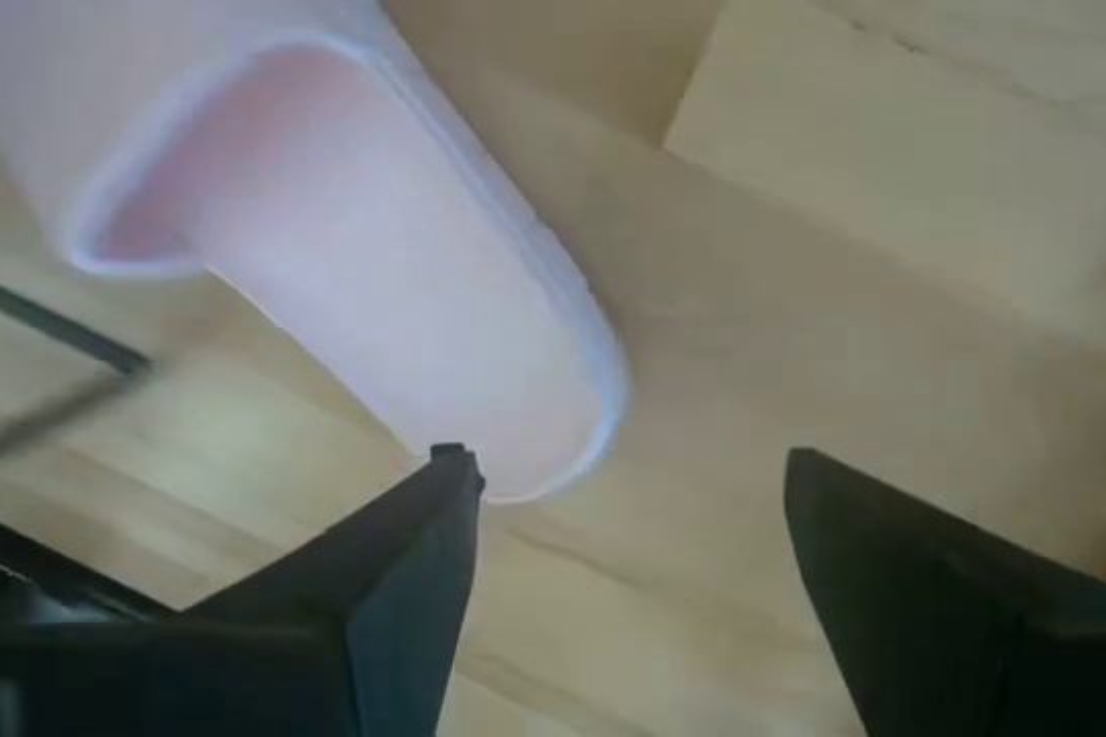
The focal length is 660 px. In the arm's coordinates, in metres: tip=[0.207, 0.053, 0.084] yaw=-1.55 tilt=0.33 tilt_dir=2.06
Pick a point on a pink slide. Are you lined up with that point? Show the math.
Pink slide: at (232, 140)
Going straight down, the gripper lands at: (723, 268)
Offset right in the picture ~ -0.133 m
Offset up in the picture ~ 0.036 m
Picture right, in the arm's axes = (cos(yaw), sin(yaw)) = (cos(-1.55), sin(-1.55)) = (0.021, -1.000)
Picture up, in the arm's axes = (-sin(yaw), cos(yaw)) = (1.000, 0.021)
Move = offset right * picture right + offset up * picture up = -0.133 * (0.021, -1.000) + 0.036 * (1.000, 0.021) = (0.033, 0.134) m
Target = tip + move = (0.207, 0.053) + (0.033, 0.134) = (0.240, 0.187) m
Distance to move = sqrt(0.033**2 + 0.134**2) = 0.138 m
Lined up (within 0.02 m)? 0.138 >= 0.02, so no
